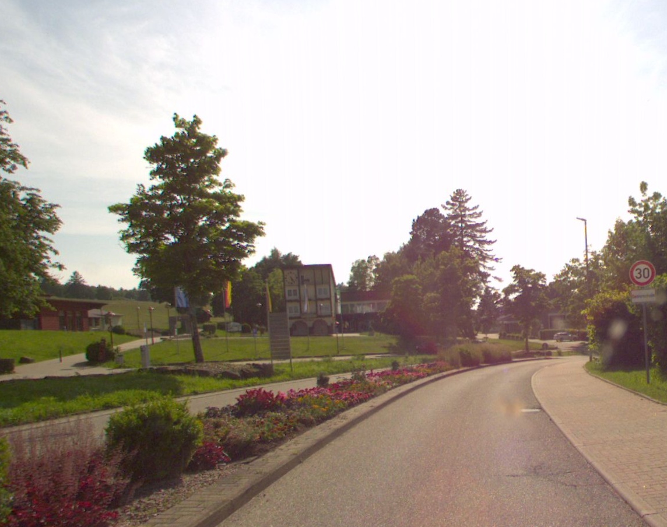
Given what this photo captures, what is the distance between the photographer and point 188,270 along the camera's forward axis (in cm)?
2526

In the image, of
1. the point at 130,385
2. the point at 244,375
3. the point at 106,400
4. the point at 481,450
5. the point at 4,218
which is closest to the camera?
the point at 481,450

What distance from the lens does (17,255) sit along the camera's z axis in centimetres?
4148

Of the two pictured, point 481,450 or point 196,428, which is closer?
point 196,428

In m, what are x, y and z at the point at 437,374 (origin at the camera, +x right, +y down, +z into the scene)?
(4.31, 4.47, 22.97)

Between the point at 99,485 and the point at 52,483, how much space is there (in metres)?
0.35

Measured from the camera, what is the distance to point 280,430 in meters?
8.42

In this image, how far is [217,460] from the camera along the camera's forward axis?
7031 millimetres

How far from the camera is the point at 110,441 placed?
22.7 feet

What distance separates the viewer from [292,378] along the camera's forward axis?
81.5 feet

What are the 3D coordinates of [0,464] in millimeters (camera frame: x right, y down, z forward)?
(-2285, 1465, 4802)

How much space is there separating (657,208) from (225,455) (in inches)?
997

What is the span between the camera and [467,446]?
7.67 meters

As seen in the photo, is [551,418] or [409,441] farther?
[551,418]

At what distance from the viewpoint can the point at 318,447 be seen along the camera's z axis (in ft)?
26.2

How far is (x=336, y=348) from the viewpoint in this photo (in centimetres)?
6691

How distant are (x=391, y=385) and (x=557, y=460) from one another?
10282 millimetres

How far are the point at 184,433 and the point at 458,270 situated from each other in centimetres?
4199

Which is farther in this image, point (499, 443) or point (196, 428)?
point (499, 443)

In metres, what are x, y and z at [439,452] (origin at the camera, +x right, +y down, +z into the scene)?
(1.40, 2.46, 7.26)

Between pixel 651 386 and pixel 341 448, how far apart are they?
24.7 ft

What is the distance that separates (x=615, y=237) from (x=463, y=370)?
10.2 meters

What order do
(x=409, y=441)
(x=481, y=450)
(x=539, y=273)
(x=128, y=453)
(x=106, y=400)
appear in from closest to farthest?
(x=128, y=453) < (x=481, y=450) < (x=409, y=441) < (x=106, y=400) < (x=539, y=273)
